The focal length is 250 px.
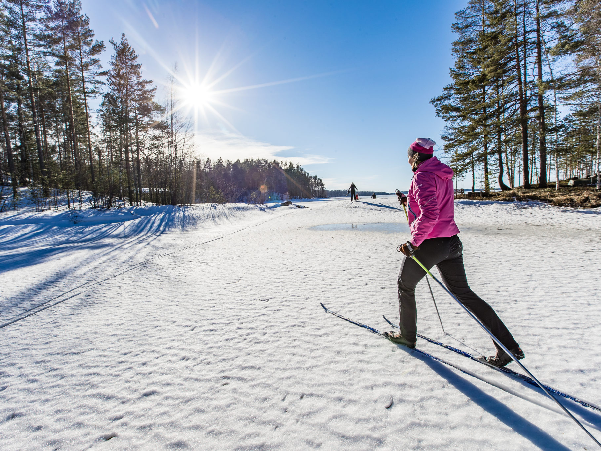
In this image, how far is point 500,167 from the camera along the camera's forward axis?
67.6 ft

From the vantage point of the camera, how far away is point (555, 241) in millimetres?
8340

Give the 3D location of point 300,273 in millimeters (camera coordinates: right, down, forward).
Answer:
(-23, 1098, 5782)

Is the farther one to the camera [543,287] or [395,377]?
[543,287]

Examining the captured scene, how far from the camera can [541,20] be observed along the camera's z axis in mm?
16751

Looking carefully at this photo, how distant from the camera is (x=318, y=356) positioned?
273 centimetres

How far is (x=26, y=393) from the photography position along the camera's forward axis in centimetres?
218

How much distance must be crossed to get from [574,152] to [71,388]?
31402mm

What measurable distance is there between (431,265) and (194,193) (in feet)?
92.6

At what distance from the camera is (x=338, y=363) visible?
2.60 m

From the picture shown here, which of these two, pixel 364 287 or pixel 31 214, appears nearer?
pixel 364 287

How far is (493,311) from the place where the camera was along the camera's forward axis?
2453 millimetres

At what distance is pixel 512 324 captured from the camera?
335 centimetres

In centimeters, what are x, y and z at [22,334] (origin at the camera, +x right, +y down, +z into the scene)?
(-363, 142, 317)

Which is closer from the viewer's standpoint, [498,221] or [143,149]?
[498,221]

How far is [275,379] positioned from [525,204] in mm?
18678

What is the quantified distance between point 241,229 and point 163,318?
35.0 feet

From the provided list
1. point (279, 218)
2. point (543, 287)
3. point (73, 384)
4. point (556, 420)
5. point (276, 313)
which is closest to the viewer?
point (556, 420)

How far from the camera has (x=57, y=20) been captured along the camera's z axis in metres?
19.1

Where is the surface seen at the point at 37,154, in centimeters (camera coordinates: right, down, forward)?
(-2525, -679, 2334)

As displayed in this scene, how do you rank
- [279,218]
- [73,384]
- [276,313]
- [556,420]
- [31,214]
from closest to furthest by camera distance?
[556,420]
[73,384]
[276,313]
[31,214]
[279,218]

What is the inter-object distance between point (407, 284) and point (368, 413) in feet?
4.14

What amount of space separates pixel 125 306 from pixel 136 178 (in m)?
31.5
